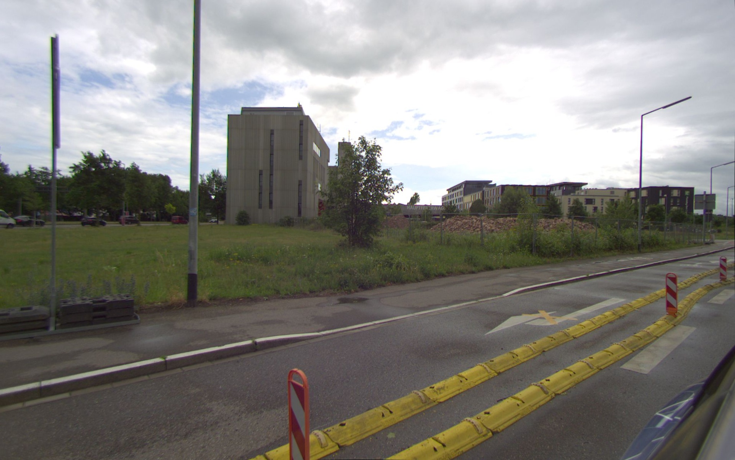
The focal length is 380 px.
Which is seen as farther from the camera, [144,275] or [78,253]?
[78,253]

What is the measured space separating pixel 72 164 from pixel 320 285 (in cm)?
5888

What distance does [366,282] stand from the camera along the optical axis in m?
8.84

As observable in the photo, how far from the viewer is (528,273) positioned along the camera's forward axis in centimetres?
1160

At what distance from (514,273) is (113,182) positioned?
59.3 m

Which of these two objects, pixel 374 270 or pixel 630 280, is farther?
pixel 630 280

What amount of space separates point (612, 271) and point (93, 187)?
5881 cm

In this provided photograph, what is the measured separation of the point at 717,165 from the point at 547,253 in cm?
4100

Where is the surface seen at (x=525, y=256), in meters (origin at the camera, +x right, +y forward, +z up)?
(6.21, 14.48, -1.13)

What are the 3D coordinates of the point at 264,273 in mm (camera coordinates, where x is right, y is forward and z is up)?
(-2549, 9862, -1186)

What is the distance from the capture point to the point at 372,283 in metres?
9.00

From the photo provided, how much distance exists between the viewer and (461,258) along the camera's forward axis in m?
14.3

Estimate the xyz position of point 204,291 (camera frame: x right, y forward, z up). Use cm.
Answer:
(-275, 661, -110)

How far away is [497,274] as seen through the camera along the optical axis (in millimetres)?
11214

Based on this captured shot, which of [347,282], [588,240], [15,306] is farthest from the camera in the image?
[588,240]

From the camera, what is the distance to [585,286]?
970 cm

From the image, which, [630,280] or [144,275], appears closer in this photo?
[144,275]

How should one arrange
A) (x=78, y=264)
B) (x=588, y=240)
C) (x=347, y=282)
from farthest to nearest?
1. (x=588, y=240)
2. (x=78, y=264)
3. (x=347, y=282)

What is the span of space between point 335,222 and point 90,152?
52.2 meters

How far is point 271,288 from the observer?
25.6ft

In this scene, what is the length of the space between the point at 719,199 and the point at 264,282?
47051 millimetres

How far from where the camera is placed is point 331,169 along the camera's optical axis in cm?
1812

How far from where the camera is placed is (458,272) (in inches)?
445
